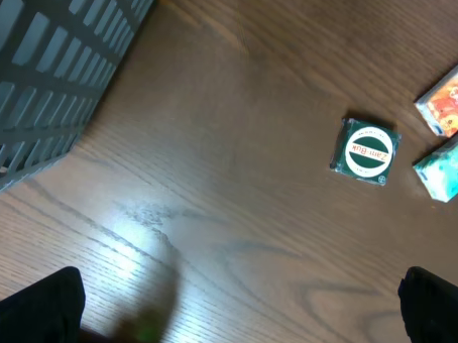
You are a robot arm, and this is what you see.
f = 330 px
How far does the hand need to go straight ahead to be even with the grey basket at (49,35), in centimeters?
Roughly 11cm ahead of the tips.

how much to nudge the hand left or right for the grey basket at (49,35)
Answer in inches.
Roughly 4in to the left for the grey basket at (49,35).

